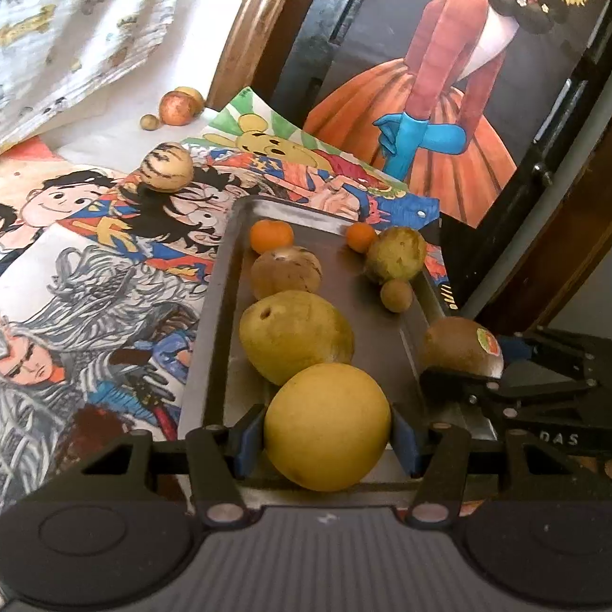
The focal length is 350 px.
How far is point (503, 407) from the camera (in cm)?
15.9
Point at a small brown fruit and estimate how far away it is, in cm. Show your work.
Location: (396, 295)
Opposite edges: (396, 278), (396, 313)
Size in pixels = 313 − 278 = 35 px
True size ≈ 2.9 cm
Depth = focal length × true size / size in pixels = 350 × 2.9 / 35 = 29.0 cm
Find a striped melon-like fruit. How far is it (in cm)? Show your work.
Location: (285, 273)
Opposite edges: (250, 275), (320, 266)
Size in pixels = √((320 − 250)² + (275 − 266)²) = 71 px
True size ≈ 4.7 cm
Depth = focal length × true size / size in pixels = 350 × 4.7 / 71 = 23.2 cm
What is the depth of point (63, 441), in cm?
11.5
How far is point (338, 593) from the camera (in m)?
0.04
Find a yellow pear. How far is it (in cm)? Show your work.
Location: (294, 337)
Opposite edges: (244, 351), (344, 317)
Size in pixels = √((344 − 244)² + (351 − 317)²) = 106 px
True size ≈ 5.5 cm
Depth = focal length × true size / size in pixels = 350 × 5.5 / 106 = 18.2 cm
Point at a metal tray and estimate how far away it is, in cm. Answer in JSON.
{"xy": [363, 330], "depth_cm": 26.6}
